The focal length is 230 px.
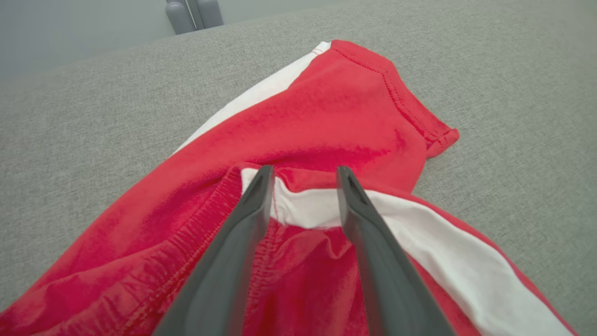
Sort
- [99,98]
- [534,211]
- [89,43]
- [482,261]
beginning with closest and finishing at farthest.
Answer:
[482,261]
[534,211]
[99,98]
[89,43]

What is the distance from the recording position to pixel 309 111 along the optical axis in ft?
0.498

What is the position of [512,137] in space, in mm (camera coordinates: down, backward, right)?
(-17, -180, 176)

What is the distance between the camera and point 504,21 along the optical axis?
263 millimetres

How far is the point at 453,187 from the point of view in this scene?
0.516 ft

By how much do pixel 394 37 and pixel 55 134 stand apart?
311 millimetres

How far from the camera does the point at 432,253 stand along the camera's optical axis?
4.23 inches

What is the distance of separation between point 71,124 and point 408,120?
0.260 m

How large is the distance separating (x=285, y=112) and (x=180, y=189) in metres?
0.076

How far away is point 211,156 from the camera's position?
0.130 metres

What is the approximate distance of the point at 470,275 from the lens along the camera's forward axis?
0.105m

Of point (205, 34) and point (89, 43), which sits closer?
point (205, 34)

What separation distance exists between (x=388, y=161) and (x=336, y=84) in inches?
2.53

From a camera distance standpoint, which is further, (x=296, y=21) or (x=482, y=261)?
(x=296, y=21)

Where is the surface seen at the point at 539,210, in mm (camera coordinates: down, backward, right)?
(37, -155, 173)

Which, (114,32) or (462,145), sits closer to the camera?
(462,145)

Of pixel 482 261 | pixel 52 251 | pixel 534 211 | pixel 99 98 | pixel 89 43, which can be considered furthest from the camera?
pixel 89 43

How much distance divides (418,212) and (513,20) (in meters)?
0.327

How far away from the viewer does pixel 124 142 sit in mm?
163

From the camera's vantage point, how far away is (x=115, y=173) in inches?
5.96

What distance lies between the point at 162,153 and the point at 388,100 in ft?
0.560

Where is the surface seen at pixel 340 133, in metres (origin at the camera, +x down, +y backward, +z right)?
(-0.017, -0.150, 0.028)

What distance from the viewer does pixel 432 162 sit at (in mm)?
165
